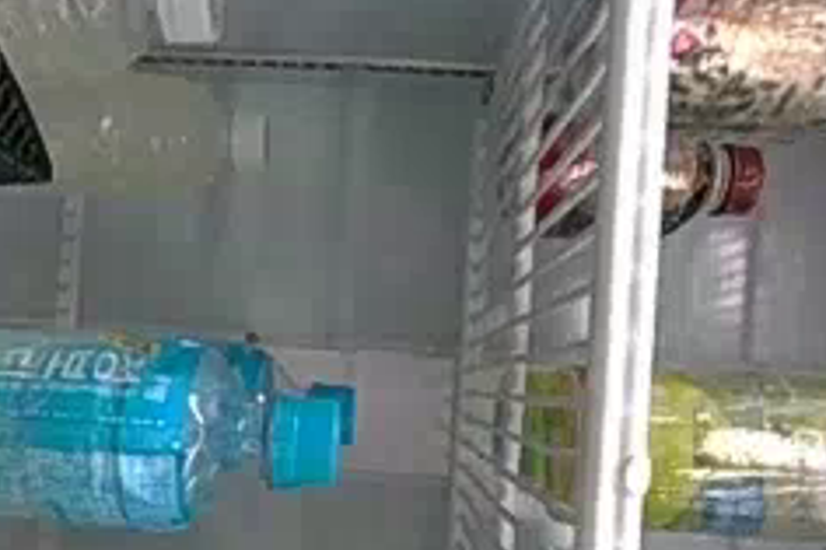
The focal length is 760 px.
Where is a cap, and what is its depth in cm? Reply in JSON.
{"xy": [306, 415], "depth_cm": 24.8}
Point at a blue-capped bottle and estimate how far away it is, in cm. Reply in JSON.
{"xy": [75, 429], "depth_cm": 22.8}
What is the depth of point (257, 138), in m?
0.386
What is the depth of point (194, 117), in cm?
37.8
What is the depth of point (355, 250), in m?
0.538
